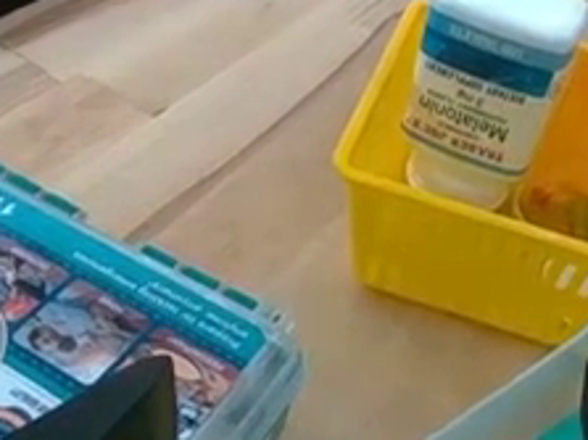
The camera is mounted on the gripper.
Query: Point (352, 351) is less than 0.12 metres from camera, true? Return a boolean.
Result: false
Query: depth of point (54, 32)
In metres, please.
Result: about 0.375 metres
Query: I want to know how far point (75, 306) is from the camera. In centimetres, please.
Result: about 21.1 centimetres
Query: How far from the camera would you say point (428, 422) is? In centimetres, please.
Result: about 25.6 centimetres
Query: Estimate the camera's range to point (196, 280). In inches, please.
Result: about 8.8 inches
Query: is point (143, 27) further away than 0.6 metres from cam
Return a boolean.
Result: false
